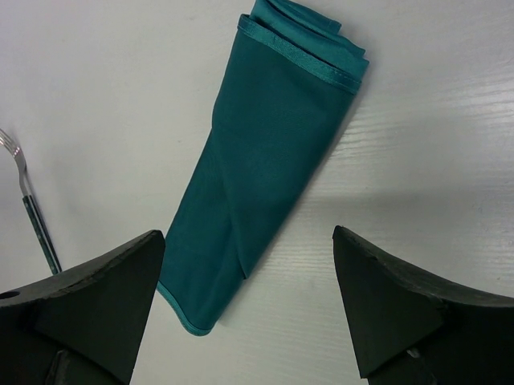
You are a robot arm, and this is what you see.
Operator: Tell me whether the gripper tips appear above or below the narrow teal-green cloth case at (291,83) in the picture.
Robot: below
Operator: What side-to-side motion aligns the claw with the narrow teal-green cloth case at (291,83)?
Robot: 2.6 cm right
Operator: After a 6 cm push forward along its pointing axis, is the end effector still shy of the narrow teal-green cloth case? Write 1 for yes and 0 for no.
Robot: 1
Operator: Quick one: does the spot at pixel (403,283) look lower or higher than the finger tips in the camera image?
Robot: lower
